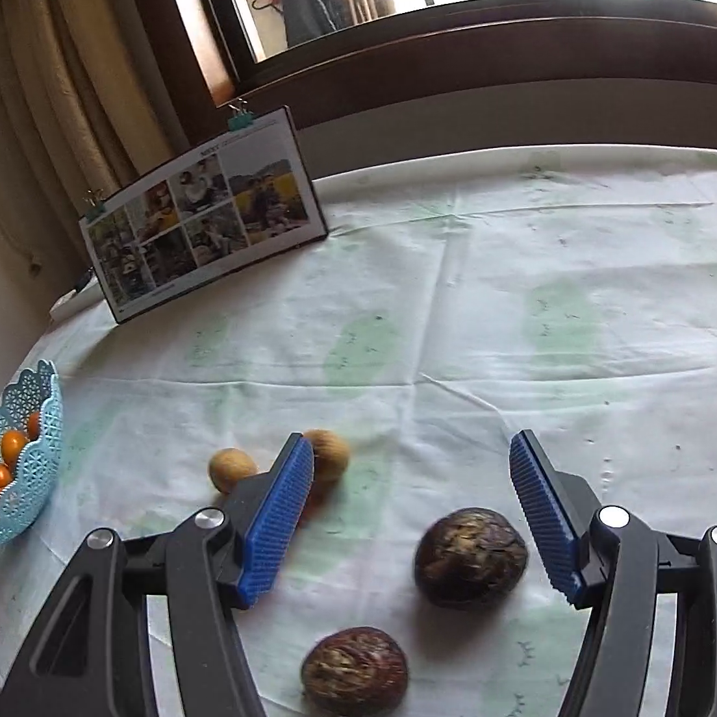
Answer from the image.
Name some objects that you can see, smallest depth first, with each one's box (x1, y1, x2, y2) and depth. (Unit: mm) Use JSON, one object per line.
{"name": "dark brown round fruit", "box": [414, 508, 527, 609], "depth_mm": 120}
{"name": "small tan round fruit", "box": [303, 429, 350, 483], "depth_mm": 175}
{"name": "small tan round fruit", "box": [208, 447, 260, 494], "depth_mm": 177}
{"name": "teal binder clip", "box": [228, 99, 256, 131], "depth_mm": 329}
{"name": "photo calendar board", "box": [81, 108, 327, 322], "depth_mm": 363}

